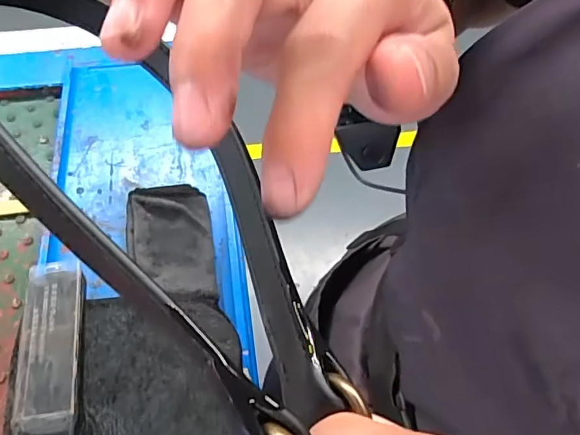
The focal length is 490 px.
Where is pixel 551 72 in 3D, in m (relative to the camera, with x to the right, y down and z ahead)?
(0.098, -0.056, 0.207)

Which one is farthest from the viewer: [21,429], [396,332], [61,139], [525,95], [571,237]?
[61,139]

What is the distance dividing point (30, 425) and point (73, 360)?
51mm

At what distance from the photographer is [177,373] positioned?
35.0 cm

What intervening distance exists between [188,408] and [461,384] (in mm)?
193

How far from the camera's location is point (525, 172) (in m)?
0.203

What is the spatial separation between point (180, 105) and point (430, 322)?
0.183 m

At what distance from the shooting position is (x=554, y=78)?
0.205 meters

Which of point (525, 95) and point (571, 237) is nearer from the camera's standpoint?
point (571, 237)

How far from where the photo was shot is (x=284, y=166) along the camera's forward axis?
112 mm

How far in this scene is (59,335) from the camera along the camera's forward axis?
35.1 centimetres

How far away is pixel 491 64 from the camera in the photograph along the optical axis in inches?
9.02

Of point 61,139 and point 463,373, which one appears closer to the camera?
point 463,373

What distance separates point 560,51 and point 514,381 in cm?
12.6

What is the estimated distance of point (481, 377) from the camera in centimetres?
21.4

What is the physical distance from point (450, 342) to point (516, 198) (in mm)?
71

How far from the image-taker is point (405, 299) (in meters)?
0.268

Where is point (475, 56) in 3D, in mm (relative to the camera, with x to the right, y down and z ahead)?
(82, -73, 239)

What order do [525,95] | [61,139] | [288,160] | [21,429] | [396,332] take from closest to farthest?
[288,160] < [525,95] < [396,332] < [21,429] < [61,139]

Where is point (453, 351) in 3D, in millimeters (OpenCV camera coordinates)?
(69, 59, 230)

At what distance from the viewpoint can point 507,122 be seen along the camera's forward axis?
21.3cm

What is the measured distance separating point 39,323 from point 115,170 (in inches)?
9.23

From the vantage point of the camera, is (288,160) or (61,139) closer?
(288,160)
